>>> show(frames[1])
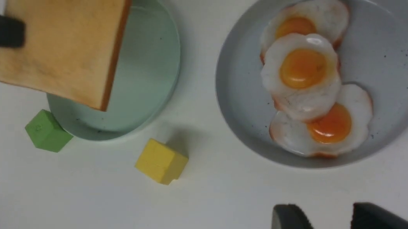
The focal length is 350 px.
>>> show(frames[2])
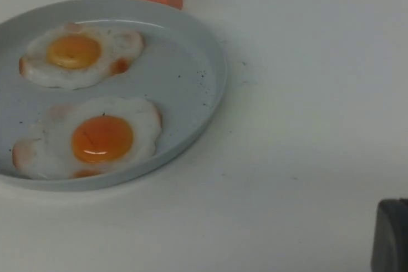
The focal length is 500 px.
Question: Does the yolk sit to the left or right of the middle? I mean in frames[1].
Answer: Right.

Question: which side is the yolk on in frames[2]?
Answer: Left.

